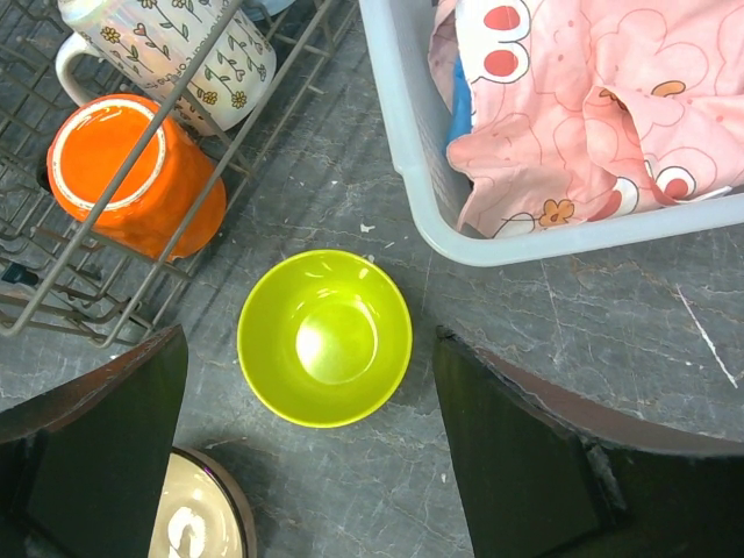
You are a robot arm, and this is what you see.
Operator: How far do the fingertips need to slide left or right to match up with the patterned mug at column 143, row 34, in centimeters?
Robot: left 10.1 cm
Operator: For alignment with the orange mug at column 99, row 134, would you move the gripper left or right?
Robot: left
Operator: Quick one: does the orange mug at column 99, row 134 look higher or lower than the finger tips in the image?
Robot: higher
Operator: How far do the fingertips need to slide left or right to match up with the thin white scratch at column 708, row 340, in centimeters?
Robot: right 25.2 cm
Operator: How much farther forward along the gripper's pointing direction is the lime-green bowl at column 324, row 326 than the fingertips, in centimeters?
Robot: 12.2 cm
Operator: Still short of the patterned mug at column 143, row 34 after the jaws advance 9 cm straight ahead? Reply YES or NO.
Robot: YES
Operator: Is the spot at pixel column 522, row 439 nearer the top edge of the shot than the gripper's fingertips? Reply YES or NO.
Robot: NO
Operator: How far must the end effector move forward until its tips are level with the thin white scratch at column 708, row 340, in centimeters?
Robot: 8.9 cm
